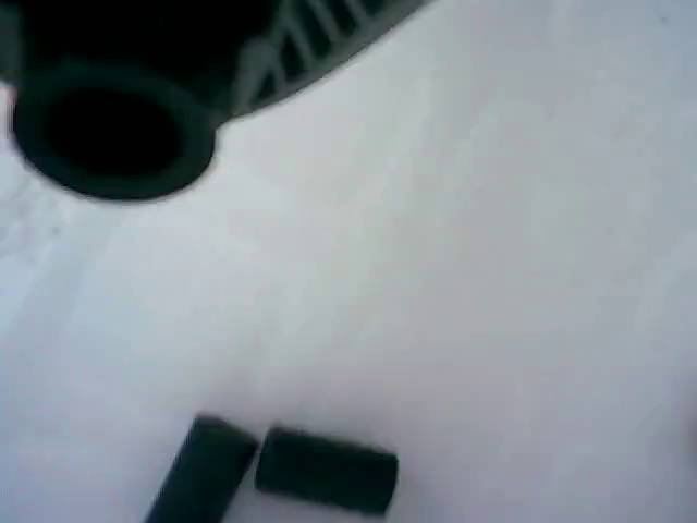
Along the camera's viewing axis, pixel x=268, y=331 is 28.6 cm out.
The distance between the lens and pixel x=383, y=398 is 28.7 cm.
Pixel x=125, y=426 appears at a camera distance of 27.9 cm.
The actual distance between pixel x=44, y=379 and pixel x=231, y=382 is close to 10.5 cm.
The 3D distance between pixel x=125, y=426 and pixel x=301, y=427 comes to 9.9 cm.
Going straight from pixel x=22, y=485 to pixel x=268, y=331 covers 16.2 cm.
